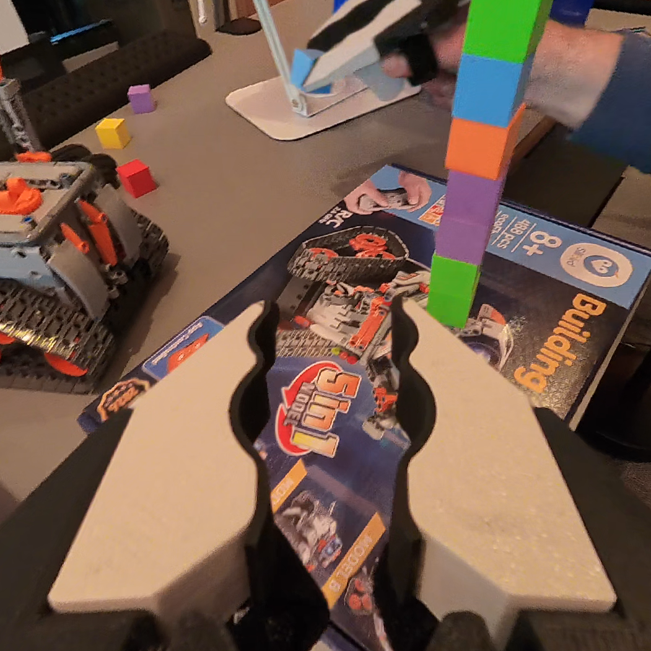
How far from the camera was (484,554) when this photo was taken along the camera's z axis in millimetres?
65

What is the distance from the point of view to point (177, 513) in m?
0.072

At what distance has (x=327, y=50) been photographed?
423 millimetres

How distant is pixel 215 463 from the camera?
8.0 centimetres

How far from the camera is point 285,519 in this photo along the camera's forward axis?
9.11 inches

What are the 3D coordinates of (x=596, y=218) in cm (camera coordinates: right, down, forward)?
(25.2, -9.7, 46.9)

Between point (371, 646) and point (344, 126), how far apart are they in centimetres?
56.3

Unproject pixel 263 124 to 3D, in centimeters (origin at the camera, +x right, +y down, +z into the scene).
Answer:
(-7.7, -24.3, 63.2)

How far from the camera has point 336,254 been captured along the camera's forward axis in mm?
362

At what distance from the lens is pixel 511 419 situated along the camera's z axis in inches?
3.50

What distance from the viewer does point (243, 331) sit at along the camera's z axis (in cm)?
11.7

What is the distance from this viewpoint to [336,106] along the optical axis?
0.648 metres

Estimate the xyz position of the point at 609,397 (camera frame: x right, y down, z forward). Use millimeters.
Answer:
(850, 224, 1472)

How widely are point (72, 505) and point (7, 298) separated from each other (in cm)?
31.8
